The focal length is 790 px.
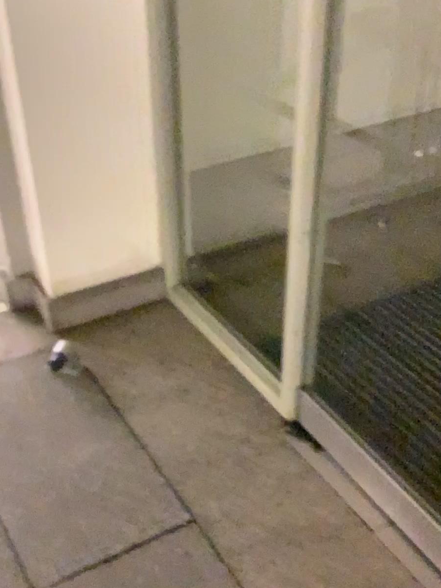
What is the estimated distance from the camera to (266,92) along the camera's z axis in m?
2.36

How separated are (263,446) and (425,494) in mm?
385

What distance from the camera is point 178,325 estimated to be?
7.56 feet

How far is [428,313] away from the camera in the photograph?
2343 mm

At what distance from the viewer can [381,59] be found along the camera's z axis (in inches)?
99.8

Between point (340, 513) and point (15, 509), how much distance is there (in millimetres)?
707

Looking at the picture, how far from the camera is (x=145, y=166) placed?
213 centimetres

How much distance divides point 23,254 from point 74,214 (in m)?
0.24

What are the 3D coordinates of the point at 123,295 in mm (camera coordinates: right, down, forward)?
(-284, 5, 2310)

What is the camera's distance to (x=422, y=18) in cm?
256

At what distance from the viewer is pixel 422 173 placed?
9.41ft

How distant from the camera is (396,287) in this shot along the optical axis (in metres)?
2.47

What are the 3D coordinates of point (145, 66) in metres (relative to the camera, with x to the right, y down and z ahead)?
(-0.19, -0.56, 2.00)

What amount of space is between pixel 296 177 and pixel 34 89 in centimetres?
80

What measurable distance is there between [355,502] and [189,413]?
0.48 metres

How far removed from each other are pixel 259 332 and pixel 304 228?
0.60 metres

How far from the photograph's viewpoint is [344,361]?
2.14 m

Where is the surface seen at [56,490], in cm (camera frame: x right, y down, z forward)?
(-37, 44, 174)
